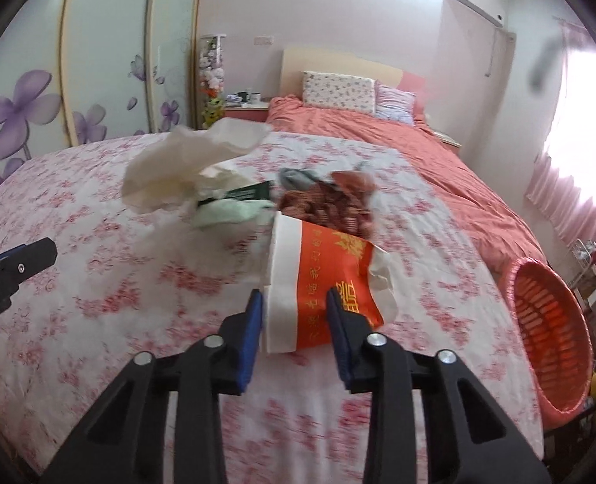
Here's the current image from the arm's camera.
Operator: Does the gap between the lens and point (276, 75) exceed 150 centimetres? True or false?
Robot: true
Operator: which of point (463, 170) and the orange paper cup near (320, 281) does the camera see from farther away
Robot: I'd go with point (463, 170).
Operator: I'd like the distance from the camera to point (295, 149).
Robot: Somewhere near 37.8 centimetres.
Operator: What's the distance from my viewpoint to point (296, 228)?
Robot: That's 13.5 centimetres.
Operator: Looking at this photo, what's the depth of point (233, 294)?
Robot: Point (233, 294) sits about 16.5 centimetres away.
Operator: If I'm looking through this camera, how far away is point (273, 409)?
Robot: About 10.9 centimetres from the camera.
